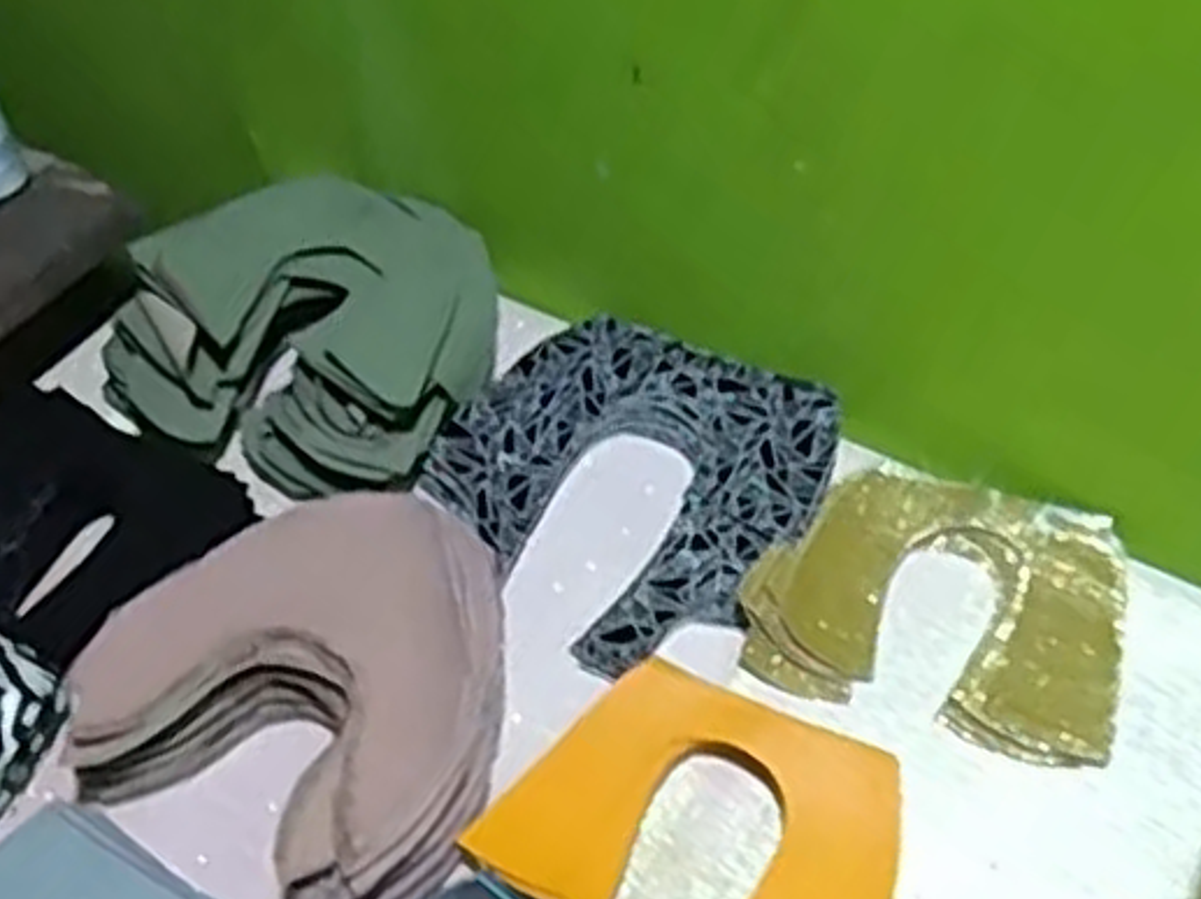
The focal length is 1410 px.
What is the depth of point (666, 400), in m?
0.695
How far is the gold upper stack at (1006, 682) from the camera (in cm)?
65.7
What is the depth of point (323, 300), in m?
0.704
